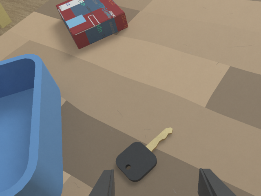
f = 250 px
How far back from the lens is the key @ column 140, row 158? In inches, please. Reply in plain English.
7.2 inches from the camera.
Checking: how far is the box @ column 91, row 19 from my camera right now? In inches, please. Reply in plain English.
It's about 11.3 inches away.
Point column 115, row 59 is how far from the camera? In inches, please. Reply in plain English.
Point column 115, row 59 sits about 10.5 inches away.
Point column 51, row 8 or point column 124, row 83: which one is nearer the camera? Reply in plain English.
Point column 124, row 83, I think.
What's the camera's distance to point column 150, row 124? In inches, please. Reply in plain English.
The depth is 8.1 inches.
